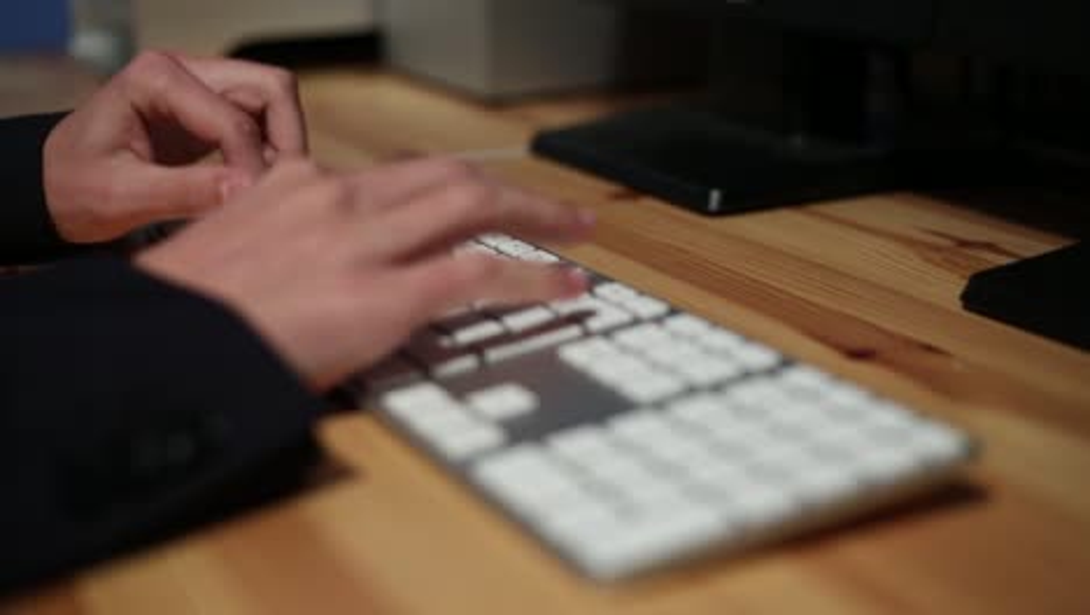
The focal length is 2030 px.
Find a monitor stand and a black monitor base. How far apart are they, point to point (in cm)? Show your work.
Monitor stand: pixel (762, 138), depth ~ 103.1 cm
Black monitor base: pixel (716, 159), depth ~ 99.1 cm
Offset across the image ~ 3.0 cm
Depth offset = 103.1 - 99.1 = 4.0 cm
Total distance = sqrt(offset across the image**2 + depth offset**2) = sqrt(3.0**2 + 4.0**2) = 5.0 cm
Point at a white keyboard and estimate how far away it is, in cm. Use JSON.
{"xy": [646, 427], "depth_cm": 64.5}
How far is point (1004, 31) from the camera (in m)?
0.80
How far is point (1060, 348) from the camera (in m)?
0.76
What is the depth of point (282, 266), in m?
0.68
